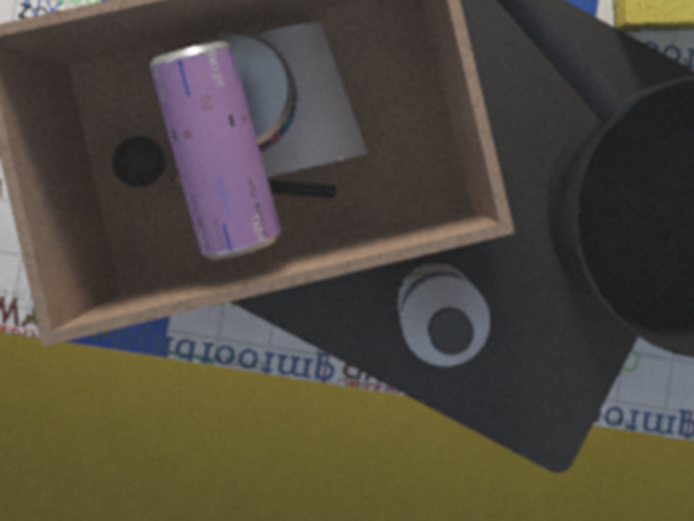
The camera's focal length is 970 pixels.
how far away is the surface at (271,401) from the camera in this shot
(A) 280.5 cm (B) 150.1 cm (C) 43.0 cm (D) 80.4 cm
(B)
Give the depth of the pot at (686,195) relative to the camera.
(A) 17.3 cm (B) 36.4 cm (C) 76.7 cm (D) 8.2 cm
(C)
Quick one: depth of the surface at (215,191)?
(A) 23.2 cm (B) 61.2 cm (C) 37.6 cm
(B)
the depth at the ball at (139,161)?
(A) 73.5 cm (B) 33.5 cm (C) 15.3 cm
(A)
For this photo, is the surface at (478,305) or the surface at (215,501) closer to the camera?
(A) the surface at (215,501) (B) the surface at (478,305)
(B)
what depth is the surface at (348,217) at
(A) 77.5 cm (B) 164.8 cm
(A)
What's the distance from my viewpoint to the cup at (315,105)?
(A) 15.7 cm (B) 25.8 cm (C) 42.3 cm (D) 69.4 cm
(D)
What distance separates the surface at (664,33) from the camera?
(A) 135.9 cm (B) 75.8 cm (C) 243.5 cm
(B)
